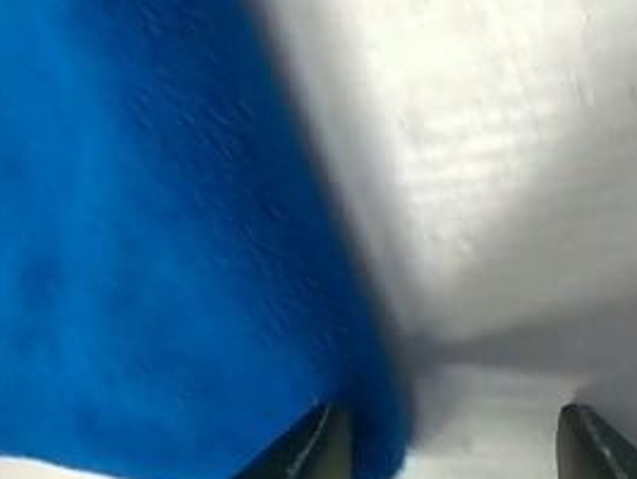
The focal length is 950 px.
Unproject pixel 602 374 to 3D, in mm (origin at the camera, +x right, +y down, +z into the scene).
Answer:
(43, 20, 138)

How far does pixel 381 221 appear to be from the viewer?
0.149 m

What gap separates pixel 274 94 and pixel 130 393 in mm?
73

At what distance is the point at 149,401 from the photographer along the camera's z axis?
18.3cm

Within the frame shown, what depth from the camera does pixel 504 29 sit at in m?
0.121

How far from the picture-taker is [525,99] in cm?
12.4

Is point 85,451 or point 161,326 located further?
point 85,451

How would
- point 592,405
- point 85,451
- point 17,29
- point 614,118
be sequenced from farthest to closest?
1. point 85,451
2. point 17,29
3. point 592,405
4. point 614,118

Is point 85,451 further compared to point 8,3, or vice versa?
point 85,451

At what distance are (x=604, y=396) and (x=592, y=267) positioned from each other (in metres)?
0.023

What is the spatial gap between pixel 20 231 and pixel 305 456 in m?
0.094

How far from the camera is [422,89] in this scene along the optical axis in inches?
5.22

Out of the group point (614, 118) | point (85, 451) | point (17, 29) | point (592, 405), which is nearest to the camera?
point (614, 118)

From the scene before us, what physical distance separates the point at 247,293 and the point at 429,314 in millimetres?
30

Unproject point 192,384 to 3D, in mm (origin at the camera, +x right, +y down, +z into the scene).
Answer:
(-22, 26, 174)

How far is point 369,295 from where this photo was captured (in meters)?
0.158

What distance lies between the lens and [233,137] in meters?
0.147

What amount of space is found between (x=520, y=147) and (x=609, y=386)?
0.040 m

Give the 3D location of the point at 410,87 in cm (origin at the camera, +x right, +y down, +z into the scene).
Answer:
(1.3, -2.1, 13.4)

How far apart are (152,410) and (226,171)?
57mm

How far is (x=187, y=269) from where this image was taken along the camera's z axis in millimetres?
162

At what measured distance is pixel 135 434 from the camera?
0.625 feet

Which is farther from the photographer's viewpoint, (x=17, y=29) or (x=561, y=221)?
(x=17, y=29)
